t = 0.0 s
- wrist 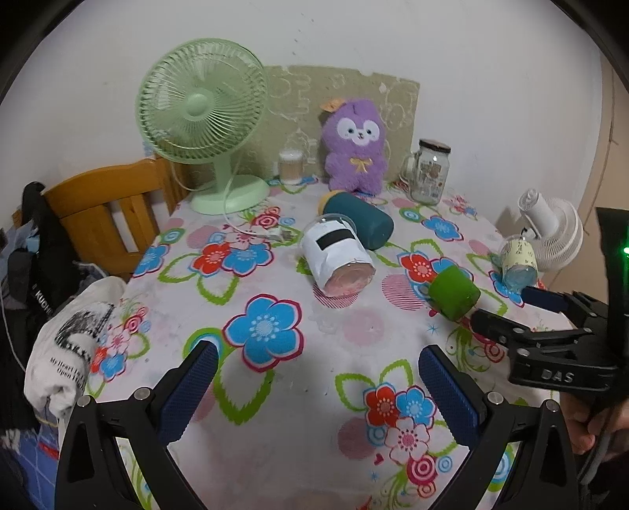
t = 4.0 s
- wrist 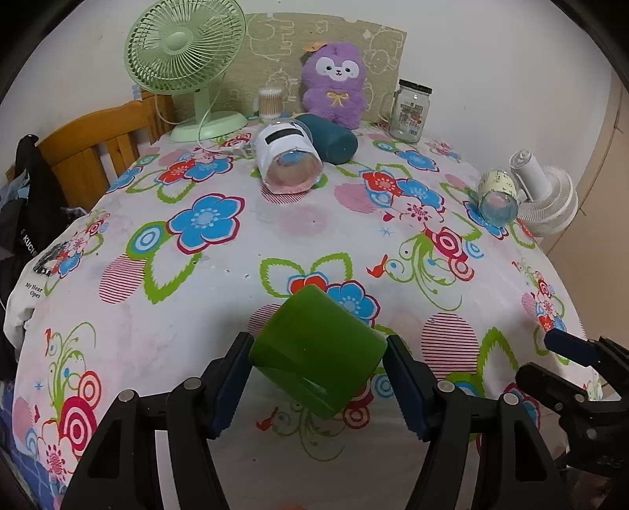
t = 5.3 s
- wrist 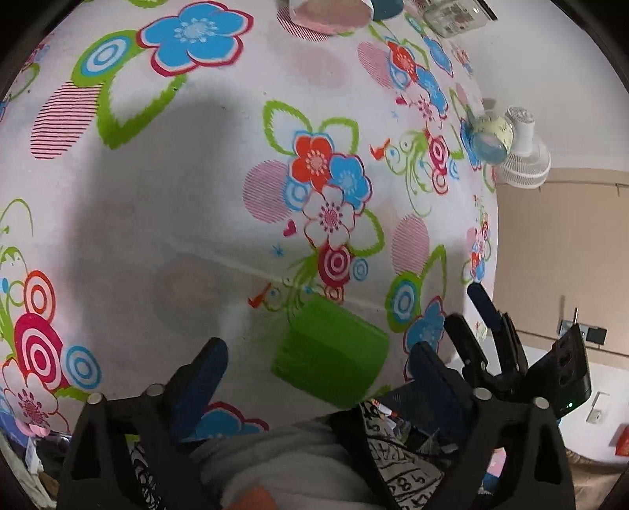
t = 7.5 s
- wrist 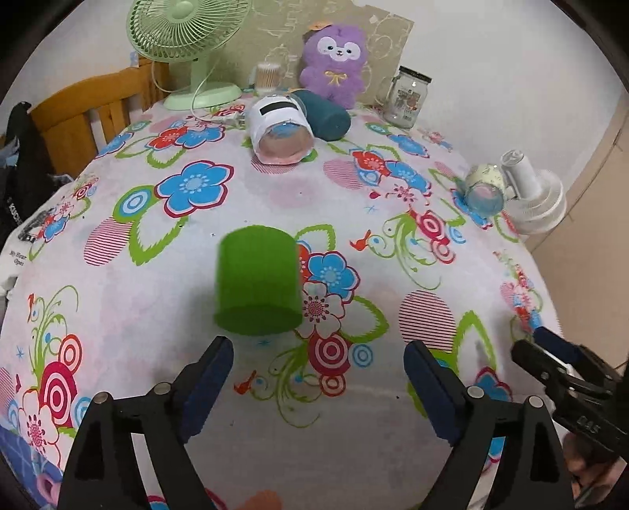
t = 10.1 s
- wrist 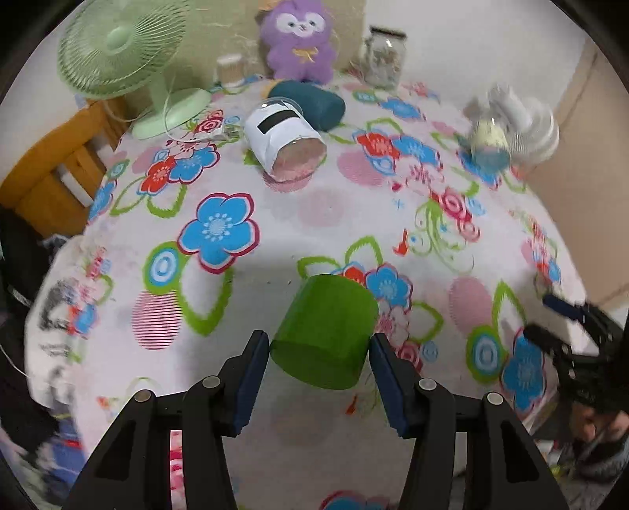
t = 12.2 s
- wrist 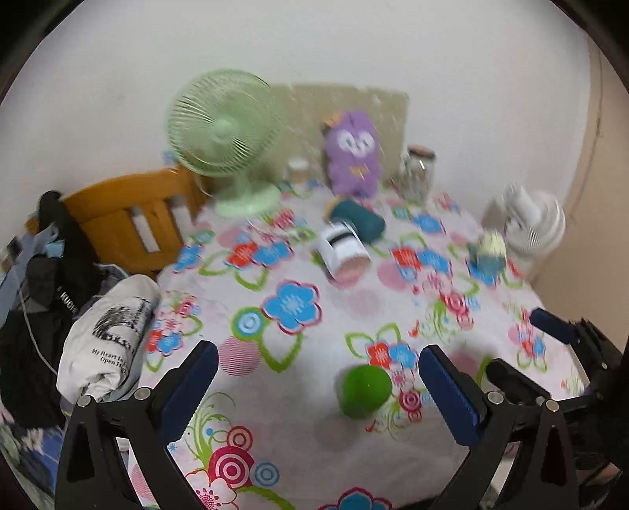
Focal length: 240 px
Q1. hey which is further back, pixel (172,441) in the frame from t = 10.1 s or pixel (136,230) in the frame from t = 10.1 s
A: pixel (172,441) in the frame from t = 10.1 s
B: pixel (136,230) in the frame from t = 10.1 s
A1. B: pixel (136,230) in the frame from t = 10.1 s

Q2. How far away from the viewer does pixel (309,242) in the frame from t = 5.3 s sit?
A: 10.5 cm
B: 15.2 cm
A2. B: 15.2 cm

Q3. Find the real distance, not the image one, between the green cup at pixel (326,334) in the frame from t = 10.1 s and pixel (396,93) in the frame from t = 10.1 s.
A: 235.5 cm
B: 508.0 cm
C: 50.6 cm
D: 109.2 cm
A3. C: 50.6 cm

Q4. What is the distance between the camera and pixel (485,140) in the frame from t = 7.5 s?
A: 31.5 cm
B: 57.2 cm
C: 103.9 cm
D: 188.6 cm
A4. B: 57.2 cm

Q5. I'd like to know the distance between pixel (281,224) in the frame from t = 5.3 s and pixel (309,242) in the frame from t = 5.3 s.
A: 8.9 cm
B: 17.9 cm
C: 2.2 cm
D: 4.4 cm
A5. C: 2.2 cm

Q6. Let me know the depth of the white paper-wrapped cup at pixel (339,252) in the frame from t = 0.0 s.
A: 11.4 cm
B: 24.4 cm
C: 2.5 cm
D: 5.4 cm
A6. B: 24.4 cm

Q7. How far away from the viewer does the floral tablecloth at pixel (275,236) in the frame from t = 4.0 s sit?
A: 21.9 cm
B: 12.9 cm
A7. A: 21.9 cm

